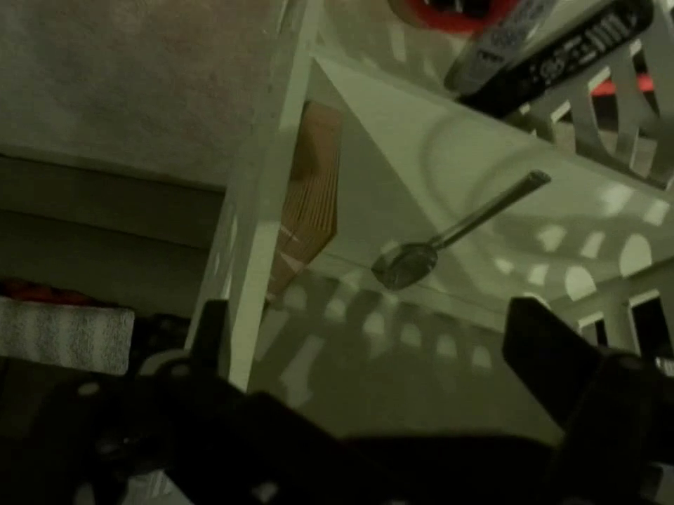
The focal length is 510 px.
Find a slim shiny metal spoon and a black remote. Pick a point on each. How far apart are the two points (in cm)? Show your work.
Slim shiny metal spoon: pixel (401, 267), depth ≈ 52.5 cm
Black remote: pixel (617, 23), depth ≈ 56.6 cm
Difference in the image plane ≈ 36.4 cm
Depth difference = 56.6 − 52.5 = 4.1 cm
Total distance = √(difference in the image plane² + depth difference²) = √(36.4² + 4.1²) = 36.6 cm
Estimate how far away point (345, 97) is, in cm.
36.5
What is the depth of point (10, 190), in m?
1.643
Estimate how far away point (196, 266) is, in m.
1.603
